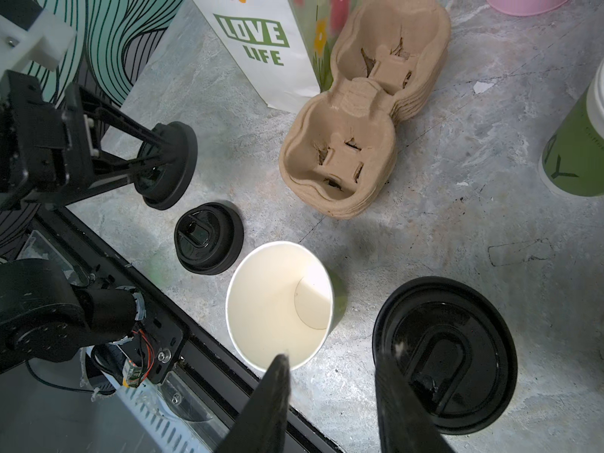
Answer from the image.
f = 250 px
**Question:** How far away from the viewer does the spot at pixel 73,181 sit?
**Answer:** 191mm.

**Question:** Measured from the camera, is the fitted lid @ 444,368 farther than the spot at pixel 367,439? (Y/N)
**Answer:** N.

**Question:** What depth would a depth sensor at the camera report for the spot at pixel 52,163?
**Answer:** 181mm.

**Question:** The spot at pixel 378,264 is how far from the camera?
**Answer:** 274mm.

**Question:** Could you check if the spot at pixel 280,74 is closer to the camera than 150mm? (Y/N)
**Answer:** N.

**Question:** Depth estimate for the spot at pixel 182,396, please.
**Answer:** 327mm.

